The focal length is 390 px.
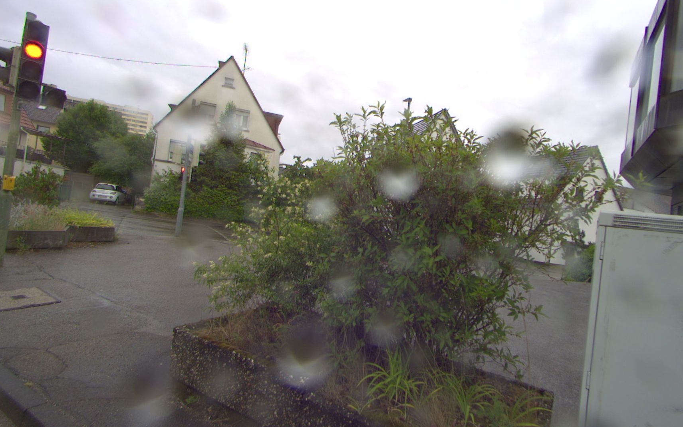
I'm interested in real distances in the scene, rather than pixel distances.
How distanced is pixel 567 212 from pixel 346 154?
4.57 ft

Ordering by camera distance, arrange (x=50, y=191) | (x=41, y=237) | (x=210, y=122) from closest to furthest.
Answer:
(x=41, y=237) → (x=50, y=191) → (x=210, y=122)

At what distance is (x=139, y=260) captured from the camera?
24.5 ft

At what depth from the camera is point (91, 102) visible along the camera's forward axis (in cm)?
3880

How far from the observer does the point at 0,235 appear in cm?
574

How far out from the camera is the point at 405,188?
225 centimetres

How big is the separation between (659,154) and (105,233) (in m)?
12.4

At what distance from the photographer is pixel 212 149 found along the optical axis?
25694mm

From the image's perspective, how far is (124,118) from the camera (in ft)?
133

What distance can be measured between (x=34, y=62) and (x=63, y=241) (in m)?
3.18

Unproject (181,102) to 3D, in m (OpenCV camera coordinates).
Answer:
(-10.67, -7.16, 26.80)

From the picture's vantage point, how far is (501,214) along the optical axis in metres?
2.52

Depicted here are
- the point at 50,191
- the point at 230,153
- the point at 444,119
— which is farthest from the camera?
the point at 230,153

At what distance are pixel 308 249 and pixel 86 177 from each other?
43173 millimetres

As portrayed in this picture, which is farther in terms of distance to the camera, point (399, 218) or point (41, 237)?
point (41, 237)

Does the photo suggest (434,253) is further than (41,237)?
No

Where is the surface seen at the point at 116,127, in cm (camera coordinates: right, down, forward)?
(-2152, -795, 3874)

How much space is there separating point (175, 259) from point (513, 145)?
7.16m

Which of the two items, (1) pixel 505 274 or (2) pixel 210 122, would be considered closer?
(1) pixel 505 274

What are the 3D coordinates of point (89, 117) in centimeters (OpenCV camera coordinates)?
(-2353, -868, 3789)

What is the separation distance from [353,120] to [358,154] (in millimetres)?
293

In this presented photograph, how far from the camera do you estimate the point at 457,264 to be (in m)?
2.20

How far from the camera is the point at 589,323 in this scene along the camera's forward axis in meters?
6.04
